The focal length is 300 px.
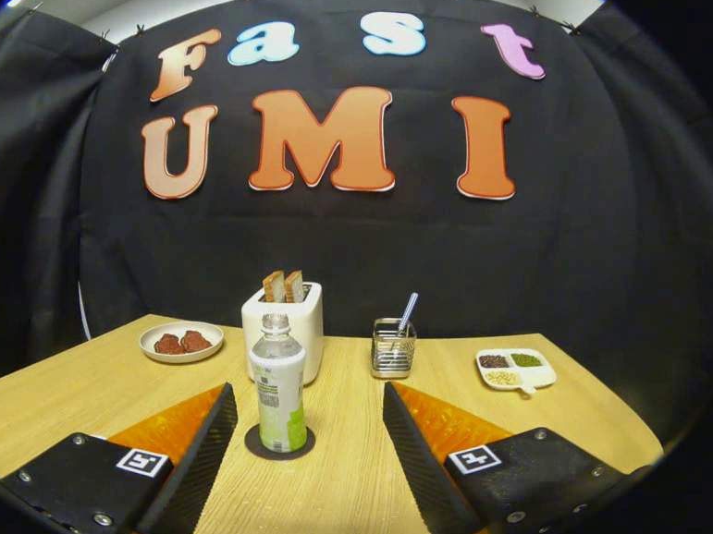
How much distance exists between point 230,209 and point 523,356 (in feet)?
2.606

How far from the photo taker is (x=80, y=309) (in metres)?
0.790

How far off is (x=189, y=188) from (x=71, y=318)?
0.761m

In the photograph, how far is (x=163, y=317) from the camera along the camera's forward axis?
2.424 feet

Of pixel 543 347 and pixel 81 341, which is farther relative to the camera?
pixel 81 341

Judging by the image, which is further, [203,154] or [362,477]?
[203,154]

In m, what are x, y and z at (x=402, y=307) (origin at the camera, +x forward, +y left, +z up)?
(0.720, -0.113, -0.110)

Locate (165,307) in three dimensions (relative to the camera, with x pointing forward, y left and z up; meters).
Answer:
(0.803, 0.591, -0.149)

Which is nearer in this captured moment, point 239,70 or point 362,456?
point 362,456

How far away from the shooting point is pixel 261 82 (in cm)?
64.9

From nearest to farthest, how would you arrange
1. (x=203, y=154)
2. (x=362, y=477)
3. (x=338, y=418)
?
(x=362, y=477) < (x=338, y=418) < (x=203, y=154)

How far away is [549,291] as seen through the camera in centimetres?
68.3

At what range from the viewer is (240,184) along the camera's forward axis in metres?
0.693

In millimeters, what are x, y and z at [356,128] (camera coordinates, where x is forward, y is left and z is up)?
(645, -11, 371)

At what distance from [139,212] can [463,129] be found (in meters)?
0.965

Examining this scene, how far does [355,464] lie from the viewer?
0.997ft

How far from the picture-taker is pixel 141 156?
72.0cm

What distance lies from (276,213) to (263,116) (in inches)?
11.75

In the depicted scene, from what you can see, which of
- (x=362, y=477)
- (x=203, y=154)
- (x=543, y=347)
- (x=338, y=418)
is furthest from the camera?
(x=203, y=154)

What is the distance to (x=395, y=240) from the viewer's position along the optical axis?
27.21 inches

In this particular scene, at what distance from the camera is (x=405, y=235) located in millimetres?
687

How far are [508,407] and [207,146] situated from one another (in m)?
0.954

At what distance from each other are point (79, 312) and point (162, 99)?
0.955 metres
